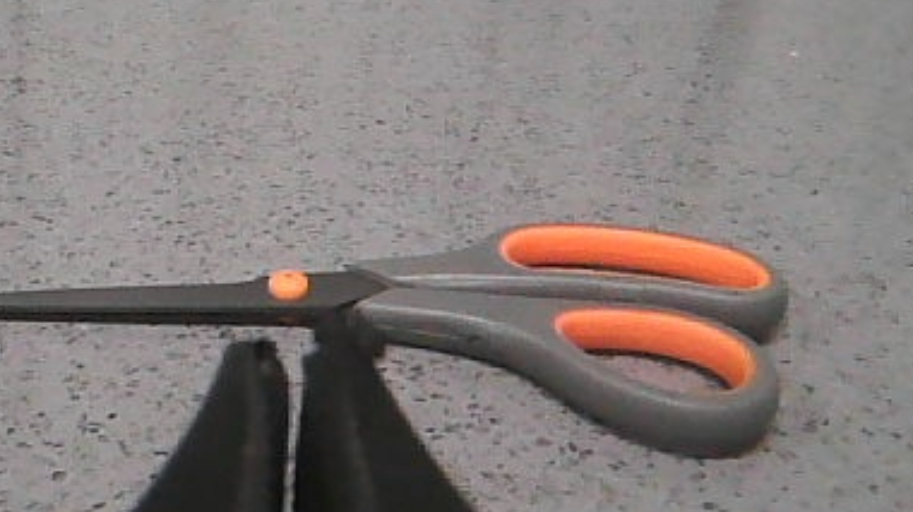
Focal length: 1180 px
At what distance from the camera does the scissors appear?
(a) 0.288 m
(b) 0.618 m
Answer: a
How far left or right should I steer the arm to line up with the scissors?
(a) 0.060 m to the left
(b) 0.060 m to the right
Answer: b
